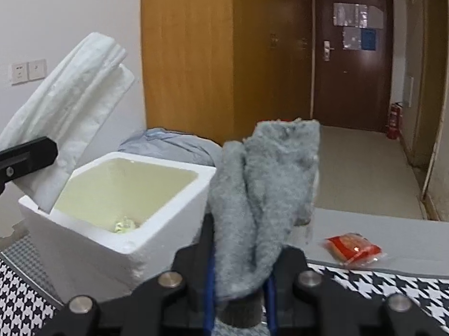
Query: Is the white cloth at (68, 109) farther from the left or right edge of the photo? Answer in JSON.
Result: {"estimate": "right"}
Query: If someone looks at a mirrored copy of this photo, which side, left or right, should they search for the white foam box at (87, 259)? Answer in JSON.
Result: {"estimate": "right"}
